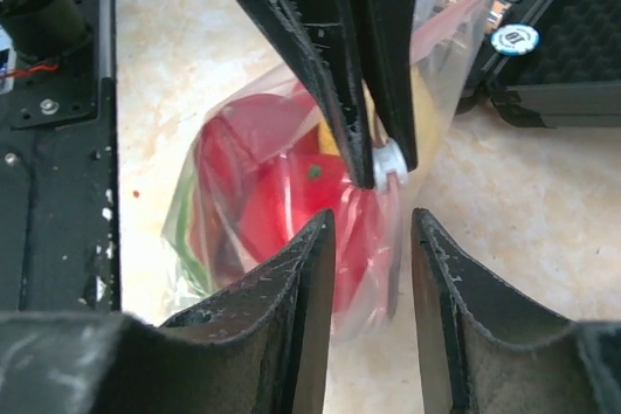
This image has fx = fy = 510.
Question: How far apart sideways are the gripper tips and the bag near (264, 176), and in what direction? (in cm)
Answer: The side-to-side move that centers the gripper on the bag near (264, 176) is 5.2 cm to the left.

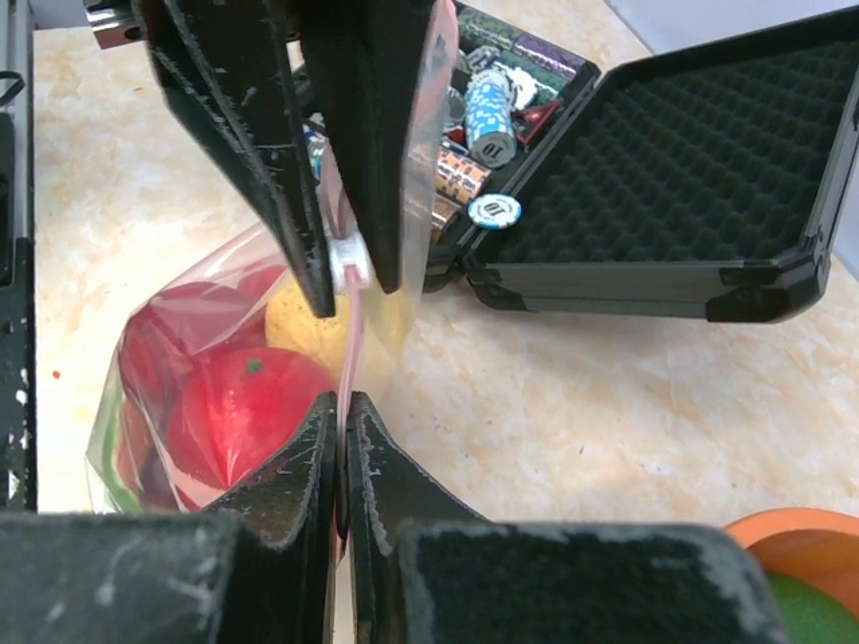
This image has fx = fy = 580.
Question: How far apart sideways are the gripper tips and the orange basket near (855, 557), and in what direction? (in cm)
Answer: The side-to-side move that centers the gripper on the orange basket near (855, 557) is 20.3 cm to the right.

